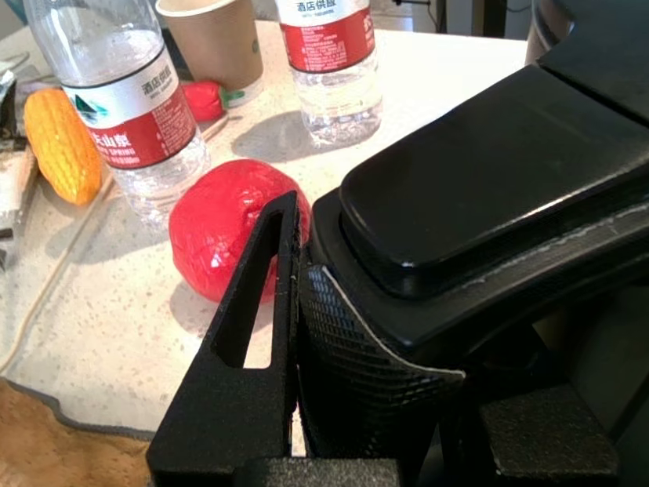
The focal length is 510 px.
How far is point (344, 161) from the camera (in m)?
0.382
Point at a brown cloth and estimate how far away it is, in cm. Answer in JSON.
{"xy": [3, 448], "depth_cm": 23.1}
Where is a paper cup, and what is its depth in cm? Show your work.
Pixel: (205, 8)
Edges: (179, 46), (256, 35)
Size in pixels = √((256 - 179)² + (46 - 35)²) = 78 px
Actual size ≈ 6.6 cm
Depth = focal length × actual size / size in pixels = 510 × 6.6 / 78 = 43.2 cm
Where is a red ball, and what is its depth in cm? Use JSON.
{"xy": [215, 212], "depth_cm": 25.9}
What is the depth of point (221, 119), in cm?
44.2
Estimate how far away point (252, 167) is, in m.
0.276
